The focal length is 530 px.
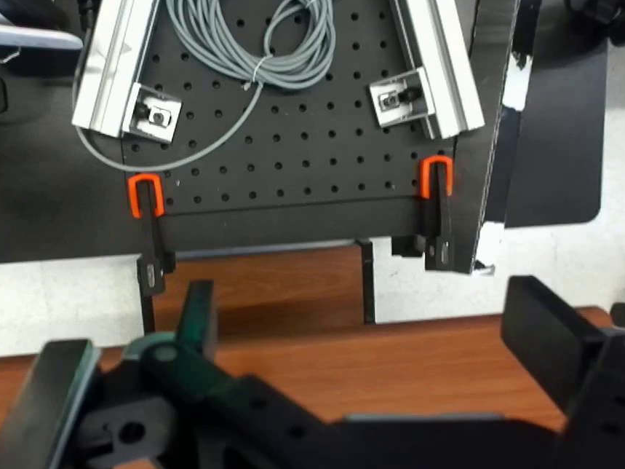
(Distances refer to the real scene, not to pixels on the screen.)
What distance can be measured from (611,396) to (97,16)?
0.456 metres

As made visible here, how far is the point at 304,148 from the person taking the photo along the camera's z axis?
1.637 feet

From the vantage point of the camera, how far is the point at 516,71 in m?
0.518

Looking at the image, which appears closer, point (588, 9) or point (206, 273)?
point (588, 9)

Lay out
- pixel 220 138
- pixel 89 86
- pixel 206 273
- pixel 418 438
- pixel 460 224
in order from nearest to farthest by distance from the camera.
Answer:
pixel 418 438 < pixel 89 86 < pixel 220 138 < pixel 460 224 < pixel 206 273

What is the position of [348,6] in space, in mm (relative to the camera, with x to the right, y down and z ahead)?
(32, -205, 485)

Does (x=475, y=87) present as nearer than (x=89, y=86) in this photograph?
No

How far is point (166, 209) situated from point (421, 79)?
0.258m

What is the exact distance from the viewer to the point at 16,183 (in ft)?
1.560

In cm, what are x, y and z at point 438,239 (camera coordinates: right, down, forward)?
(12.0, 0.5, 52.5)

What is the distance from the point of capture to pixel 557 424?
1.818 ft

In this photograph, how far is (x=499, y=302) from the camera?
1351 millimetres

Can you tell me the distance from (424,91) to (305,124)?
109mm

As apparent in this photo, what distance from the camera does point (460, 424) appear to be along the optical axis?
0.097 metres

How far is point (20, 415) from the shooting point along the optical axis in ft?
0.295

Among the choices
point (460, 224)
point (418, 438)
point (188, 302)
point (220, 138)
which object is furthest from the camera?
point (460, 224)

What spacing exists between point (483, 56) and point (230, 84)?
0.235m

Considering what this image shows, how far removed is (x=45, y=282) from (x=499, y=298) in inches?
42.52

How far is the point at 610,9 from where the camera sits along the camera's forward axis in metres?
0.506

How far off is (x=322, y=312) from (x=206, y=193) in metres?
0.477

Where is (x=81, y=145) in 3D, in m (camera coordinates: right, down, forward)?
(-0.213, -0.082, 0.477)

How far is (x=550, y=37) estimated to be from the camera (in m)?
0.527

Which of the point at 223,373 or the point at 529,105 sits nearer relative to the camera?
the point at 223,373
